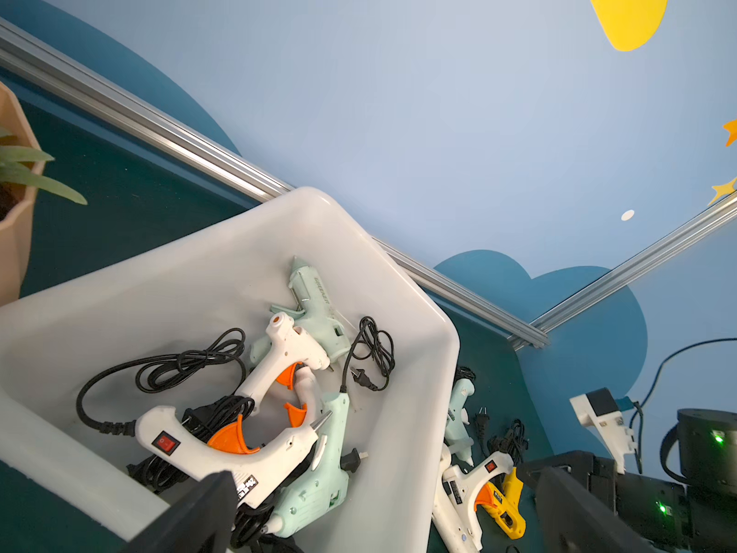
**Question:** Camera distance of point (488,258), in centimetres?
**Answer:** 66.8

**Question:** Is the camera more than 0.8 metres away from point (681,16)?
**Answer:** Nope.

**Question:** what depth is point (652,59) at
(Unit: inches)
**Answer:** 16.7

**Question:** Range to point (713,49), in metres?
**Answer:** 0.418

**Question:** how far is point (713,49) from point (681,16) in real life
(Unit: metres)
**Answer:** 0.083

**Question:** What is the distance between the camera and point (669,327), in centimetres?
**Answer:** 60.5

